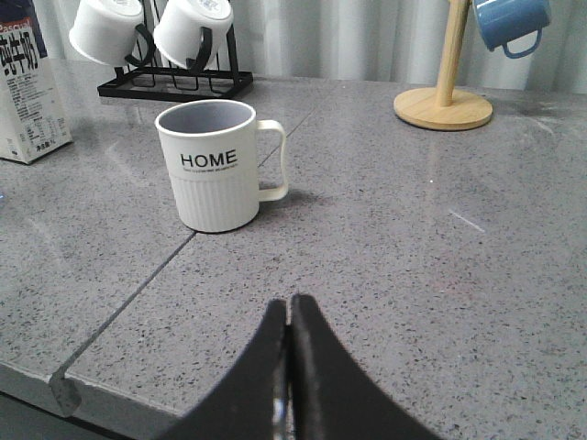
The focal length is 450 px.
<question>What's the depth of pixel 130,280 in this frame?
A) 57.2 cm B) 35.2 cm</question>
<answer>B</answer>
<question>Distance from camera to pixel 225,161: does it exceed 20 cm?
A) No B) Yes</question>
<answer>B</answer>
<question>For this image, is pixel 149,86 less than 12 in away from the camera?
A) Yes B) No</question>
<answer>B</answer>
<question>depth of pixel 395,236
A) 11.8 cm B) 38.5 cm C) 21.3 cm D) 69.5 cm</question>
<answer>B</answer>
